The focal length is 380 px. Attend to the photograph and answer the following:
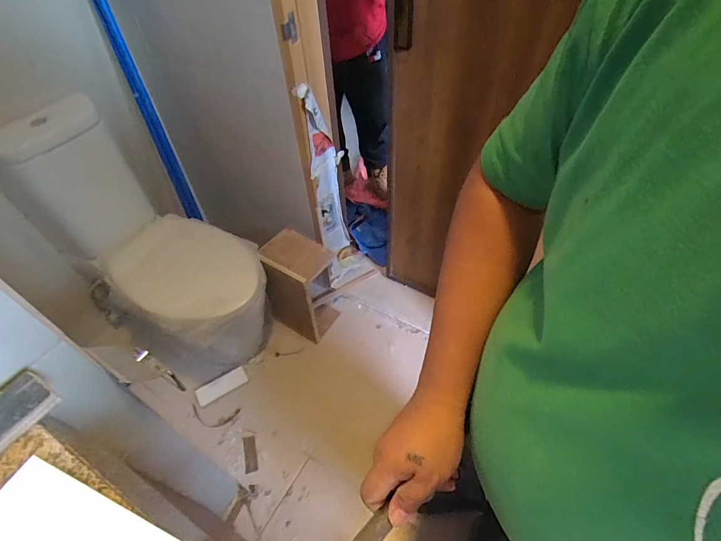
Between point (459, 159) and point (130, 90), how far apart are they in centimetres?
106.3

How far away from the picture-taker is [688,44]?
0.540ft

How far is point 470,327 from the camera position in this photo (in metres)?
0.373

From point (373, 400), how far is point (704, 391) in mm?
1345

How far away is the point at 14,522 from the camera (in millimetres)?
374

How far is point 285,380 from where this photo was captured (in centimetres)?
148.8

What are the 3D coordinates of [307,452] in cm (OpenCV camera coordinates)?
(-17.4, 59.5, 125.5)

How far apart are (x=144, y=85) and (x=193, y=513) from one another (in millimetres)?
1260

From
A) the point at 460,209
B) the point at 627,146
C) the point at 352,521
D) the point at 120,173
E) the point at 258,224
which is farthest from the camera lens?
the point at 258,224

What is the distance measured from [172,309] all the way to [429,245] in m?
0.928

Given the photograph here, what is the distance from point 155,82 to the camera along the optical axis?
3.967ft

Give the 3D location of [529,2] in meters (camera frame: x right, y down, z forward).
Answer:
(0.327, -0.517, 0.743)

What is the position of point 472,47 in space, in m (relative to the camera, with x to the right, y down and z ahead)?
(0.242, -0.480, 0.830)

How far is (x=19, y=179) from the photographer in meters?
1.166

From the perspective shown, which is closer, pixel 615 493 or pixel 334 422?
pixel 615 493

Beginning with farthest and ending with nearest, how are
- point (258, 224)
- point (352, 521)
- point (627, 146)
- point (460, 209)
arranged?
point (258, 224) > point (352, 521) > point (460, 209) > point (627, 146)

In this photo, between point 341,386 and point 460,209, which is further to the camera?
point 341,386

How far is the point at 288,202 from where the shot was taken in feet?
5.677

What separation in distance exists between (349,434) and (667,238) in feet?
4.314

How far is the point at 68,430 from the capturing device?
1.884 feet

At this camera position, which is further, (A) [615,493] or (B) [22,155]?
(B) [22,155]

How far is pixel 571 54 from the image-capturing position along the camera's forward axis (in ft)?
0.769

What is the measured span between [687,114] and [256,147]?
4.710ft
